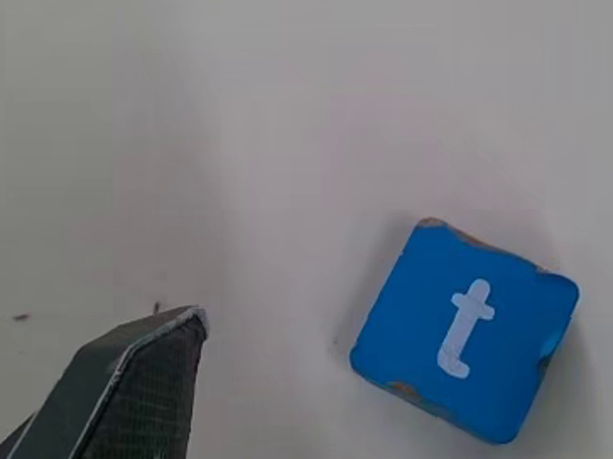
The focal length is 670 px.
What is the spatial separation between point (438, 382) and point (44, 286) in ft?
0.249

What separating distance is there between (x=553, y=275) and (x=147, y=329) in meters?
0.072

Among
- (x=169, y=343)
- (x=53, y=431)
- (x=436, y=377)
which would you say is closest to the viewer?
(x=53, y=431)

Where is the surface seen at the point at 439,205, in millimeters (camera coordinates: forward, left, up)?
(133, -27, 5)

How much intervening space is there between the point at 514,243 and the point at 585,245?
1.4 centimetres

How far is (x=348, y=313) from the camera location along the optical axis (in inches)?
4.97

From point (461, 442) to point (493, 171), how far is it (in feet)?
0.178

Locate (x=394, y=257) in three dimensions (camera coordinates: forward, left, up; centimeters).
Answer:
(13.0, -1.7, -0.6)

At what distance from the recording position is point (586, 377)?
0.121 meters

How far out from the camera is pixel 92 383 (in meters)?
0.071

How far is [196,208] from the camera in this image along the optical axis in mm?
134

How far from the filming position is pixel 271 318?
126 millimetres

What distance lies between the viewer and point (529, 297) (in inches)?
4.63

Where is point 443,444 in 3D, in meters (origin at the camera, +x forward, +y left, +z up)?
(0.118, -0.025, -0.039)

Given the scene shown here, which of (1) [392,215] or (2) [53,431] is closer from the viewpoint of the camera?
(2) [53,431]

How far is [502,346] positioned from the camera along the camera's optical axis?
11.5 centimetres

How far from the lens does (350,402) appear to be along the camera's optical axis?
0.120 m

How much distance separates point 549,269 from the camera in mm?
128

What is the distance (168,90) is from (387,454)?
0.086 m

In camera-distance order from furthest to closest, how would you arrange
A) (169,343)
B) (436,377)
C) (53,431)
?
(436,377), (169,343), (53,431)

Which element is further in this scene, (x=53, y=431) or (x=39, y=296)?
(x=39, y=296)

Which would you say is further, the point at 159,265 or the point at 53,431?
the point at 159,265

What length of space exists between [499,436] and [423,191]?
0.163 feet
